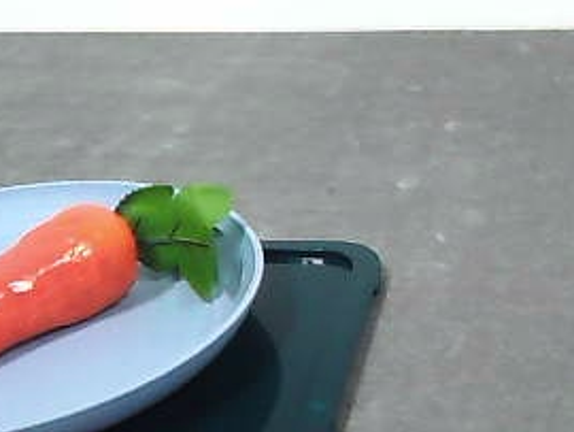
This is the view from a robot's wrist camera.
### How far does point [69, 288] lie from the point of view of this shot?
The photo places point [69, 288] at a depth of 37.8 centimeters.

### How much distance separates the camera from the dark tray located at [298, 356]?
From the lens, the dark tray located at [298, 356] is about 36.5 centimeters away.

### Which is nearer in depth, point [179, 303] or point [15, 145]?
Between point [179, 303] and point [15, 145], the one closer to the camera is point [179, 303].

### So is point [217, 313] further from the camera than 30 centimeters, would you say? Write 1 for yes and 0 for no.
1

### How far from the camera would you say point [453, 254] is?
As far as I can tell, point [453, 254] is 43.6 centimeters from the camera.

### depth of point [175, 320]
In camera coordinates, point [175, 320] has a depth of 39.1 centimeters.

### Report the depth value at point [192, 216].
Point [192, 216] sits 39.3 centimeters from the camera.

